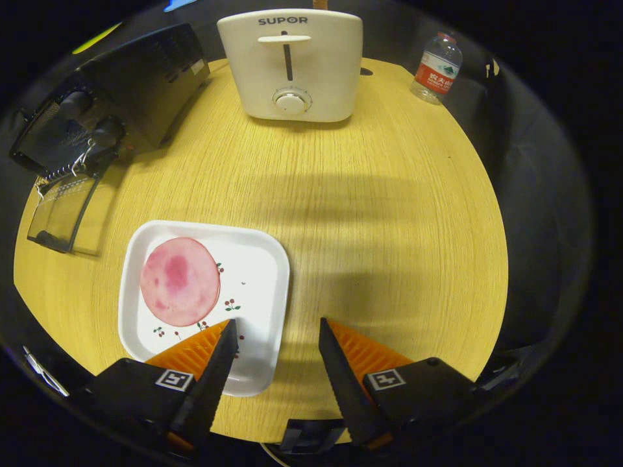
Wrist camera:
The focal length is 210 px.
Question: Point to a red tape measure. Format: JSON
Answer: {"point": null}

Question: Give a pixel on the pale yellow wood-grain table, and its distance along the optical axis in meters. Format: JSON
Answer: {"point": [381, 214], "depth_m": 0.17}

